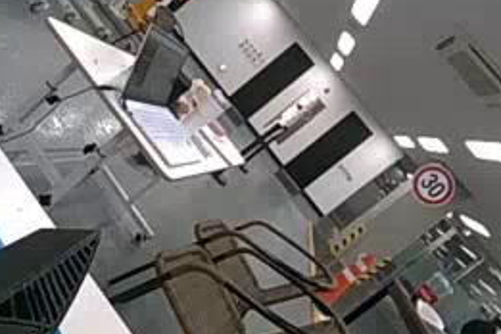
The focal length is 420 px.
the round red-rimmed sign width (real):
45 cm
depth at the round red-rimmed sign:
459 cm
